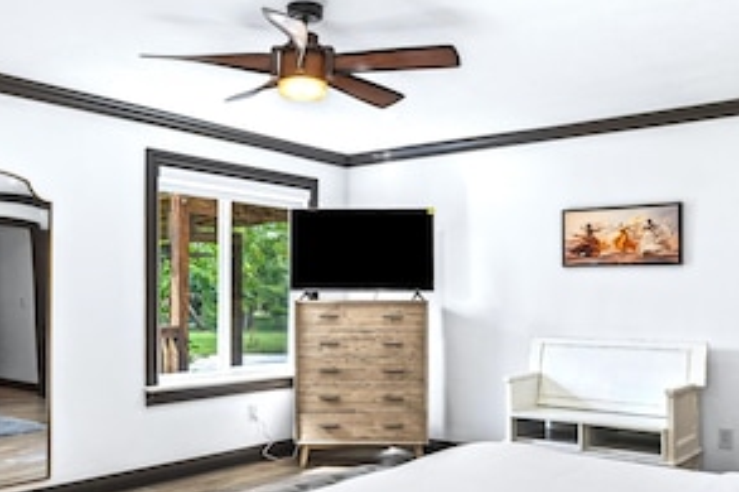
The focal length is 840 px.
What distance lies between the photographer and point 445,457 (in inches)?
130

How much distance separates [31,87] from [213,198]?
1591mm

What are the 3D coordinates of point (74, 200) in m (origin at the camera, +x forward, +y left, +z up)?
(4.87, 1.73, 0.26)

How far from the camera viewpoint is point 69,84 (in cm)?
465

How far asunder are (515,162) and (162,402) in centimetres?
292

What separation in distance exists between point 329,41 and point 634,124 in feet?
8.05

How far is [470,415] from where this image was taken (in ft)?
20.2

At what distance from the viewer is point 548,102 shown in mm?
5076

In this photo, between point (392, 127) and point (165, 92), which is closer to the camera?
point (165, 92)

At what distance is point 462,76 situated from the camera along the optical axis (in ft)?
14.8

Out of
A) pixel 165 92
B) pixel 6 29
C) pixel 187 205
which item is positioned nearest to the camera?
pixel 6 29

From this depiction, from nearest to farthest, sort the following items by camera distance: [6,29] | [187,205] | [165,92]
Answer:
1. [6,29]
2. [165,92]
3. [187,205]

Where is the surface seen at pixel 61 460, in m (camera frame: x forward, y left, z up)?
(4.74, 1.77, -1.24)

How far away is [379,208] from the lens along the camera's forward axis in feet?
21.7

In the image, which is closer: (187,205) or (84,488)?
(84,488)

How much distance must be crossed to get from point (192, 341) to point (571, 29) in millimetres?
3365

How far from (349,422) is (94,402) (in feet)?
5.81

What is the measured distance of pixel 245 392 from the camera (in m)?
5.93

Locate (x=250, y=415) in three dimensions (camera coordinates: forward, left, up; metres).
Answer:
(5.97, 0.86, -1.22)

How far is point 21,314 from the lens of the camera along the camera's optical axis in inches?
180

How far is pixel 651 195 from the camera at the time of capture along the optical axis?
5.36 metres

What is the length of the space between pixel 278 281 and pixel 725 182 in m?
3.18

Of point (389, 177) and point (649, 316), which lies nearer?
point (649, 316)
